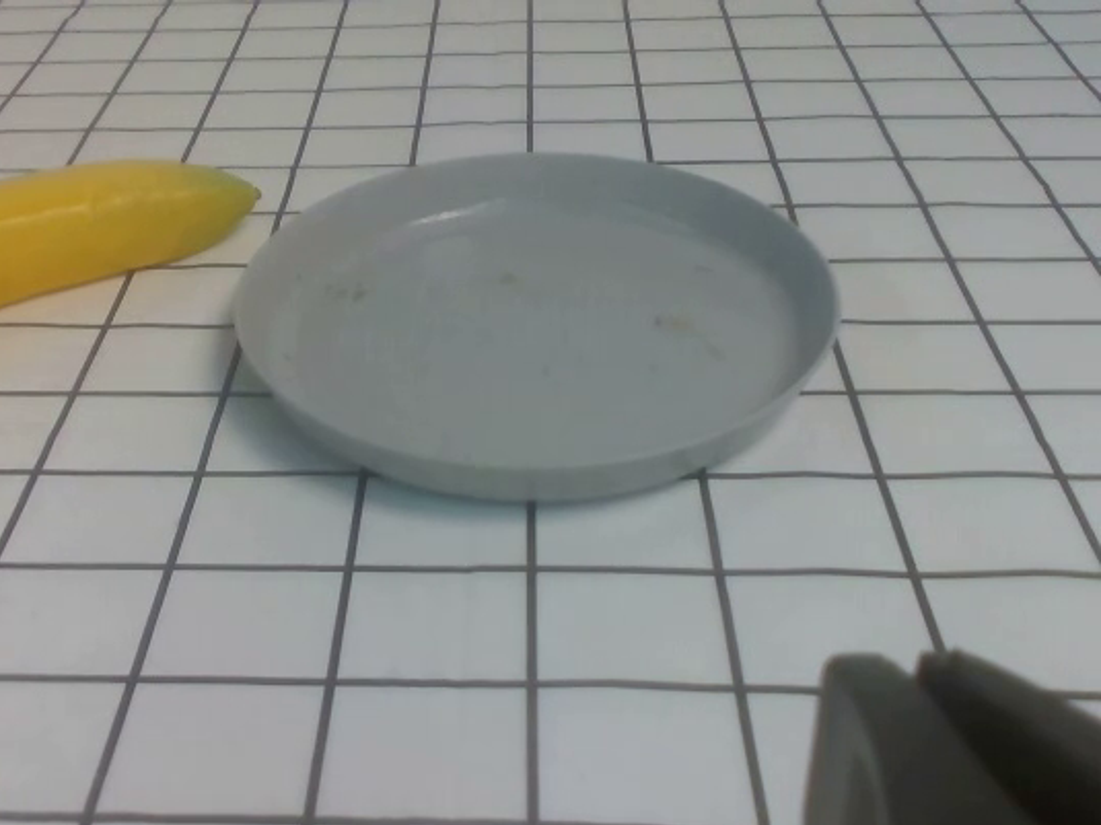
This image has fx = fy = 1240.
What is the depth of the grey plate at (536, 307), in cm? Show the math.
Physical size ~ 18.9 cm
Opposite edges: (235, 327), (836, 327)
Size in the image = 836 - 235 = 601 px
Distance = focal length * physical size / size in the image = 1240 * 18.9 / 601 = 39.0 cm
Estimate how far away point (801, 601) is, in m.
0.321
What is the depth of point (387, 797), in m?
0.280
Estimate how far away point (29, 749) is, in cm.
29.5
